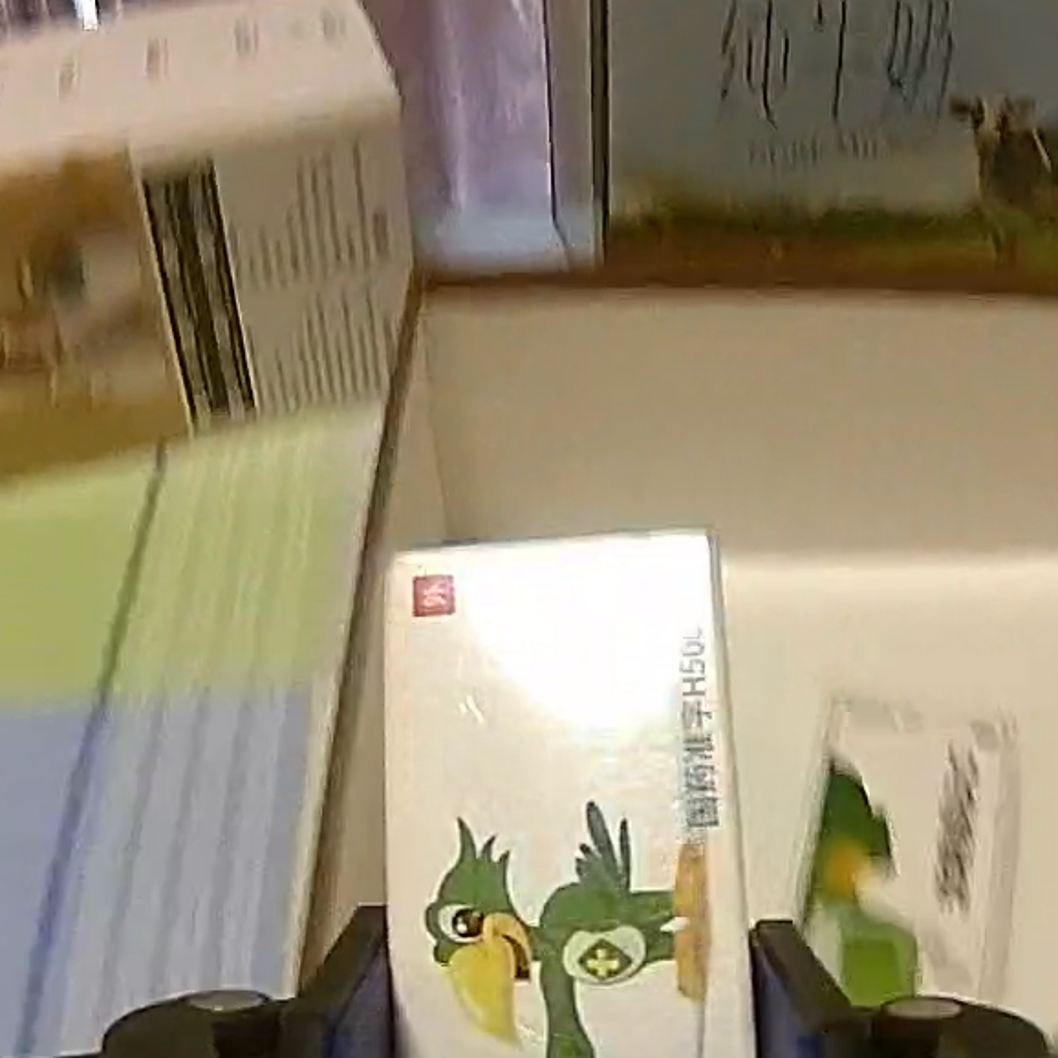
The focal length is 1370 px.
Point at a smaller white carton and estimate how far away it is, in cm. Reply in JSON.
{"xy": [561, 820], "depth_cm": 14.0}
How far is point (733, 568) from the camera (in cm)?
46.1
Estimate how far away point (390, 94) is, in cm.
43.7
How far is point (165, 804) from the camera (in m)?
0.397
